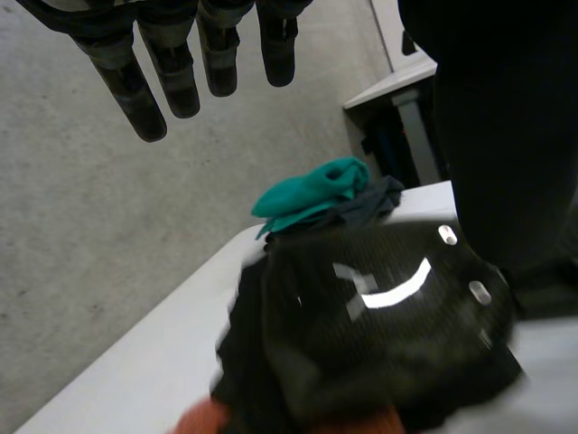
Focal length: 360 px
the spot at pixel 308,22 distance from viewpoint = 1.5 meters
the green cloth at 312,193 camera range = 0.6 meters
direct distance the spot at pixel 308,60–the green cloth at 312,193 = 1.1 meters
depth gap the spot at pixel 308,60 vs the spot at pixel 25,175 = 0.9 meters
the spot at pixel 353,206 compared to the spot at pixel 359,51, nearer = the spot at pixel 353,206
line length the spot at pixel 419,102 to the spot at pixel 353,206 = 1.3 meters
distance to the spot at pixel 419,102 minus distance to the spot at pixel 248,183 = 0.6 meters
